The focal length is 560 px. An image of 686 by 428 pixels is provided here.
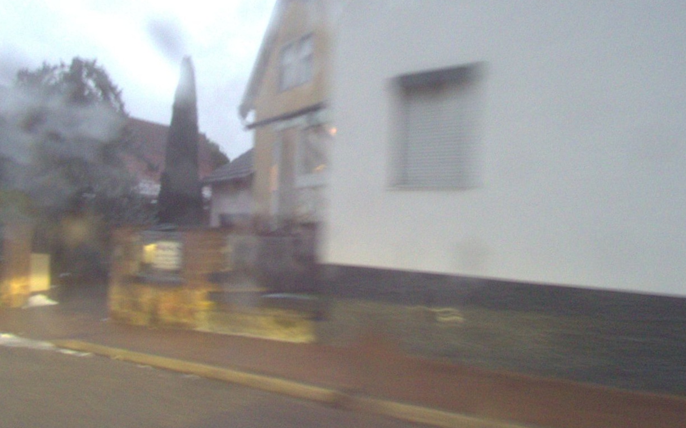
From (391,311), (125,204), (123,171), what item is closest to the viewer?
(391,311)

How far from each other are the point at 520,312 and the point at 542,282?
1.14 feet

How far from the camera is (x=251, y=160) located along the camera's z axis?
19.3 m

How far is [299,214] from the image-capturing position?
39.2ft

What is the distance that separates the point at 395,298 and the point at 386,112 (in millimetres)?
2142

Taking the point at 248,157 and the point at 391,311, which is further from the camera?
the point at 248,157

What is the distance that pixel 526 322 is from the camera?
5790 mm

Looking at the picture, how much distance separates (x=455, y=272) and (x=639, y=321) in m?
1.72

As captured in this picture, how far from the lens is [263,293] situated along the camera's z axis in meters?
8.74

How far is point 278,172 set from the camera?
42.4 ft

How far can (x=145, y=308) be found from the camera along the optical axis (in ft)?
28.6

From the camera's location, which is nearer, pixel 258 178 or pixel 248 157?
pixel 258 178

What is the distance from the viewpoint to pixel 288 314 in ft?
24.9

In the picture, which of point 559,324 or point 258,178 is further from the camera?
point 258,178

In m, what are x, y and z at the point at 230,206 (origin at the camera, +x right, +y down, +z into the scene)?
(-3.82, -0.24, 18.69)

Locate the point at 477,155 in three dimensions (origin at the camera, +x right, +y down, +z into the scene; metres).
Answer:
(1.41, -0.61, 6.17)

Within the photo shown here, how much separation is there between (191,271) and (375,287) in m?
3.15

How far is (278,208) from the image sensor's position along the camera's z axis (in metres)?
15.2

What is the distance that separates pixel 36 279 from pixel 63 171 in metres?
6.58

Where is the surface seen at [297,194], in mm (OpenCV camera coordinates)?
(-1004, -412, 12111)

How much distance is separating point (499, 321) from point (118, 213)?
1533 centimetres

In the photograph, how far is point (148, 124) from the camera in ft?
110

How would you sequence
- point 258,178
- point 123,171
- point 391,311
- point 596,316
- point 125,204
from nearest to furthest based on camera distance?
1. point 596,316
2. point 391,311
3. point 258,178
4. point 125,204
5. point 123,171
